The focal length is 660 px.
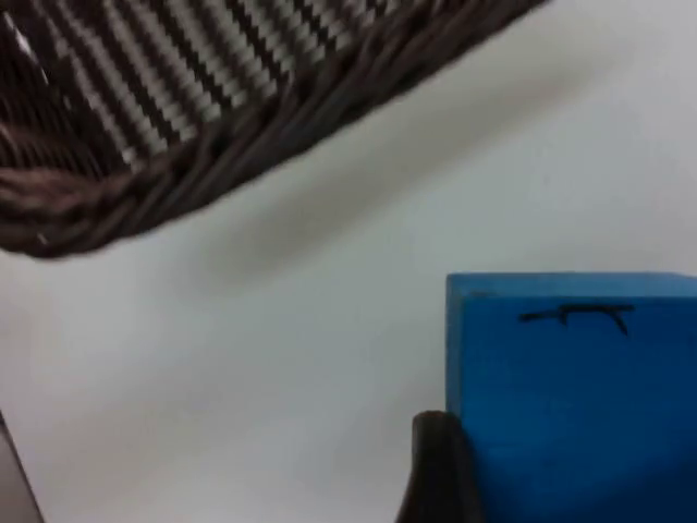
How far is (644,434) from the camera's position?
11.1 centimetres

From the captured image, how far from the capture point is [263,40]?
0.278 m

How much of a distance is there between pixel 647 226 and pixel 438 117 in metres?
0.155

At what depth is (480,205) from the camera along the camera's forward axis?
0.433 metres

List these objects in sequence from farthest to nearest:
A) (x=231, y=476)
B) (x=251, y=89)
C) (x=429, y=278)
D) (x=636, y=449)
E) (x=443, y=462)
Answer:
1. (x=429, y=278)
2. (x=231, y=476)
3. (x=251, y=89)
4. (x=636, y=449)
5. (x=443, y=462)

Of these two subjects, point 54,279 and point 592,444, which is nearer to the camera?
point 592,444

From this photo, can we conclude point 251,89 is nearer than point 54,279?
Yes

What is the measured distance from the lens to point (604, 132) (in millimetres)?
460

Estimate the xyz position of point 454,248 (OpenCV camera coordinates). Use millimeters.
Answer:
(68, -20, 421)

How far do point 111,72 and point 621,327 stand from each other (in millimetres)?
237

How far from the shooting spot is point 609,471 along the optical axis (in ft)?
0.366

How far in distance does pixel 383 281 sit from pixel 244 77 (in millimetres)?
175

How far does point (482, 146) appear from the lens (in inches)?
17.66

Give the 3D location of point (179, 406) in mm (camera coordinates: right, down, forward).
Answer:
(-94, 71, 374)

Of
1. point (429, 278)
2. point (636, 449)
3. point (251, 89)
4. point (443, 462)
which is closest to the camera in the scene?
point (443, 462)

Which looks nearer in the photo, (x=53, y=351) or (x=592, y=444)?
(x=592, y=444)

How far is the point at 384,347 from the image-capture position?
15.56 inches

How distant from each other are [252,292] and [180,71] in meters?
0.159

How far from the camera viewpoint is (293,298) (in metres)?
0.402

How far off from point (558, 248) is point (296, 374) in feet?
0.607

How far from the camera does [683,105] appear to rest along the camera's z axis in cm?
47.4

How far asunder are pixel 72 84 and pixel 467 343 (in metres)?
0.231

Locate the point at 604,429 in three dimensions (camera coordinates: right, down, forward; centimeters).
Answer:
(4.3, 2.5, 11.1)
